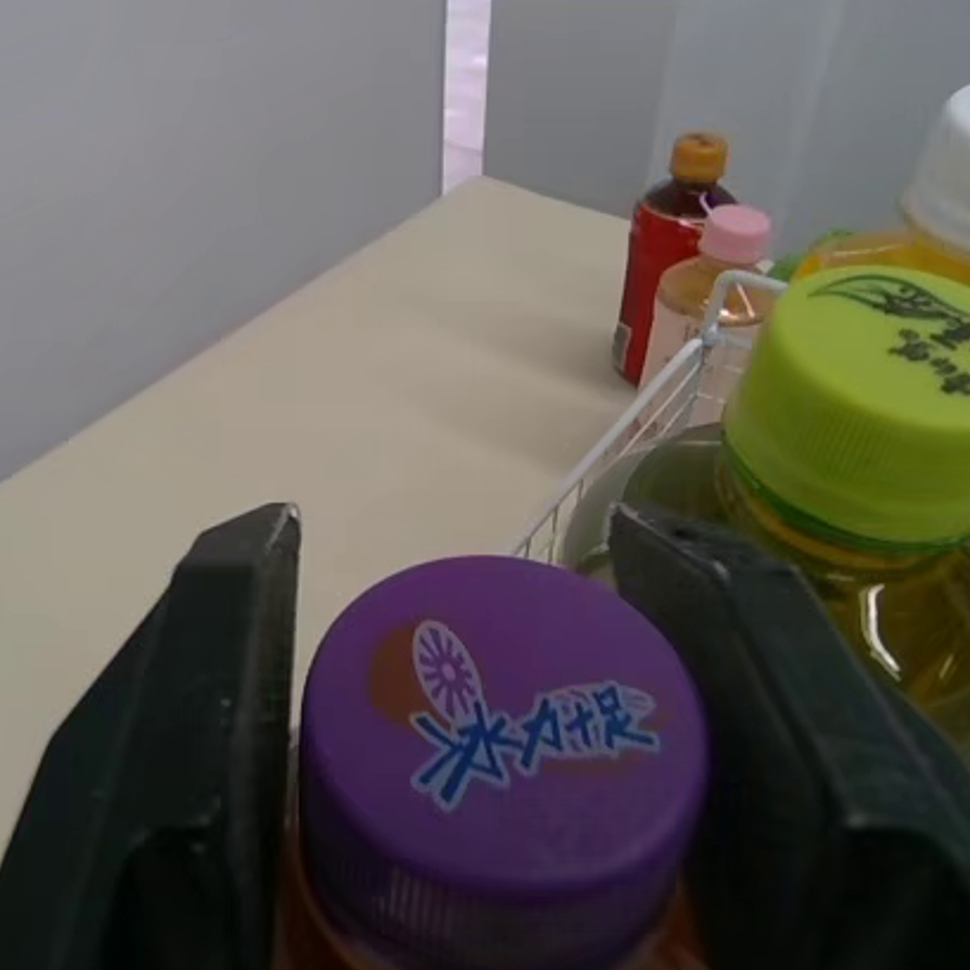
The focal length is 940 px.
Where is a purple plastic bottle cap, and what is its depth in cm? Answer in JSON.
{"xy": [501, 743], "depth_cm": 6.7}
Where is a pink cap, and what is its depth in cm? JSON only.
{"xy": [738, 228], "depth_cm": 43.1}
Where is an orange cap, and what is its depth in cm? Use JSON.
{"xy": [700, 155], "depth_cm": 49.1}
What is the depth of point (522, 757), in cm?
6.6
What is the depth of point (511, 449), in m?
0.542
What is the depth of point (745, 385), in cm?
9.8
